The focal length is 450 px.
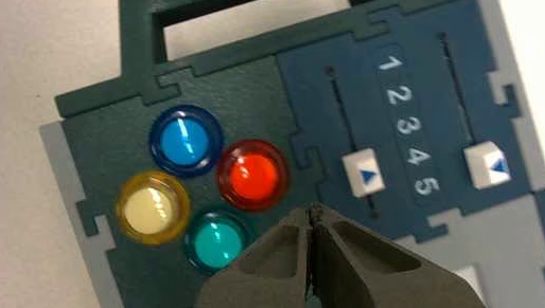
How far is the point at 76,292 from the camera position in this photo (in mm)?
295

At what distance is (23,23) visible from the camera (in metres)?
0.286

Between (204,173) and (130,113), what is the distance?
43 mm

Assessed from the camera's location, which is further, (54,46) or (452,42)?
(54,46)

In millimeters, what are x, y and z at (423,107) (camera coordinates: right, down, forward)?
(72, -22, 211)

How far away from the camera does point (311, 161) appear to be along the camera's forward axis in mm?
210

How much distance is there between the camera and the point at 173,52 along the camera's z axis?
0.294 metres

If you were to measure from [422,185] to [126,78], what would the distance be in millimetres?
146

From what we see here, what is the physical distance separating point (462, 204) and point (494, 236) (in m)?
0.023

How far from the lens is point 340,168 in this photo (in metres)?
0.211

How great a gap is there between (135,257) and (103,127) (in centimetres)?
6.1

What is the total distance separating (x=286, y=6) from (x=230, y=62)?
4.35 inches

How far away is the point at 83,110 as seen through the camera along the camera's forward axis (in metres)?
0.204

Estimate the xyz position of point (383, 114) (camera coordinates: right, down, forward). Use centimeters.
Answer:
(5.2, -1.9, 21.0)

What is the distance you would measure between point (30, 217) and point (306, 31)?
214 millimetres

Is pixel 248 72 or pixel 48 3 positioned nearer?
pixel 248 72

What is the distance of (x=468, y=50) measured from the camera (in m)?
0.211

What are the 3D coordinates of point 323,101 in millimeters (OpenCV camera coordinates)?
(24, -25, 209)

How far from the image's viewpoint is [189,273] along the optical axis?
0.689 feet

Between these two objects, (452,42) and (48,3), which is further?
(48,3)

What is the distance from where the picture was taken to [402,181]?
0.213 meters
